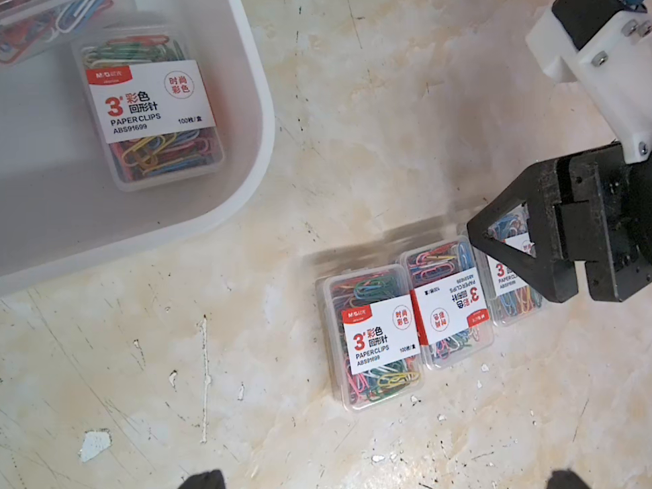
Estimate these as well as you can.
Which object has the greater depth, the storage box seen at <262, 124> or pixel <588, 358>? pixel <588, 358>
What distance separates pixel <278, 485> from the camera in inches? 9.6
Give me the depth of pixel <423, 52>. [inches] 12.5
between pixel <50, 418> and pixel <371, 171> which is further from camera pixel <371, 171>
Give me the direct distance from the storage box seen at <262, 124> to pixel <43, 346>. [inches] 5.3
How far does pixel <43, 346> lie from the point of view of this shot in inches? 8.5
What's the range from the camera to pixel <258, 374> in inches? 9.7
